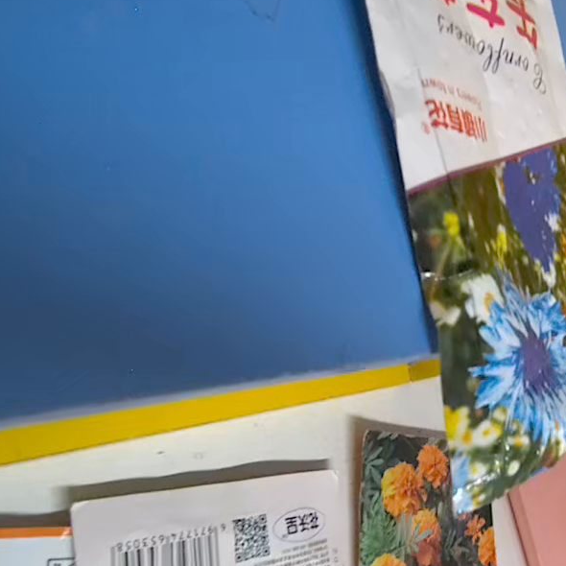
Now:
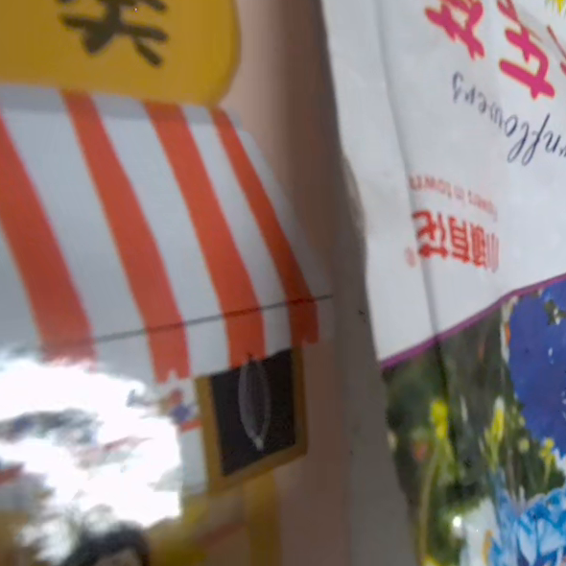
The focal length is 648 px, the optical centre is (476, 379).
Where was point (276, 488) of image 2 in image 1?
out of view
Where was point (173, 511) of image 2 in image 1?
out of view
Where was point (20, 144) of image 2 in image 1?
out of view
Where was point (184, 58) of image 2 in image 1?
out of view
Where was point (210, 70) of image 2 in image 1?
out of view
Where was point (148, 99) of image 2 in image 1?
out of view
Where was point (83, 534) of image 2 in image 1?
out of view
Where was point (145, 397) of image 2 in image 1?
out of view
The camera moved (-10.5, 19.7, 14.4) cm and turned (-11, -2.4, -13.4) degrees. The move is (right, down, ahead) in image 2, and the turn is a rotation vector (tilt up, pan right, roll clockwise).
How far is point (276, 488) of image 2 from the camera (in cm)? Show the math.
In image 1: out of view, so can't triangulate
Depth ≈ 9.6 cm
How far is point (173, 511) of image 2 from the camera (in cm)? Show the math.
In image 1: out of view, so can't triangulate
Depth ≈ 8.3 cm
